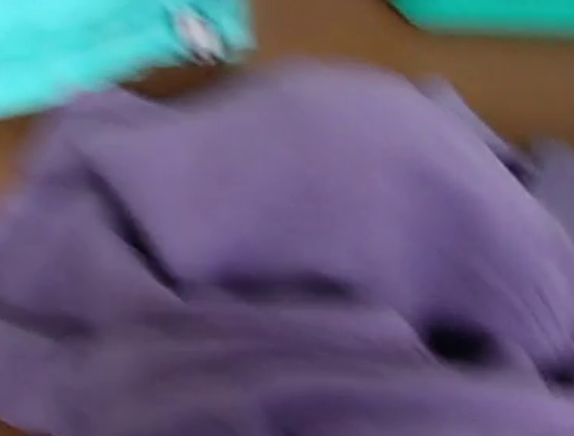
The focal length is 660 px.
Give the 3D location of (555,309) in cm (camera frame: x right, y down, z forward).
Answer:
(9.2, 3.2, 21.3)

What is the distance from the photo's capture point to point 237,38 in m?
0.301

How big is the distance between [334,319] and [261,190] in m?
0.047

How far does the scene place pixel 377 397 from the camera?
0.546ft

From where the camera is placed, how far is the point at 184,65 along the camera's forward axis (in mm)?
321

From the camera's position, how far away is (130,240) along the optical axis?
0.223m

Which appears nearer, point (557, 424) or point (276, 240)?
point (557, 424)

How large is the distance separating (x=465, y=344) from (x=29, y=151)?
20.6 cm

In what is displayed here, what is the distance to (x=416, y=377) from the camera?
0.170 metres

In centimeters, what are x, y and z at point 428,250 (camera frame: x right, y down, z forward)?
(4.5, 1.0, 20.9)

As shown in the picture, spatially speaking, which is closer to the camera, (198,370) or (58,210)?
(198,370)

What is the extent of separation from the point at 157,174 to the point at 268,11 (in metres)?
0.166

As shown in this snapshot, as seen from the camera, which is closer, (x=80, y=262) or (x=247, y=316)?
(x=247, y=316)

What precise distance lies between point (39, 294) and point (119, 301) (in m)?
0.036

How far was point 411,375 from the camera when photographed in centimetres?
17.2

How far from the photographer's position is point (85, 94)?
11.04 inches

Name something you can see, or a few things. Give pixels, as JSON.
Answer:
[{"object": "trousers", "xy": [375, 361]}]

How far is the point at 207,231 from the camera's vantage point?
8.20 inches
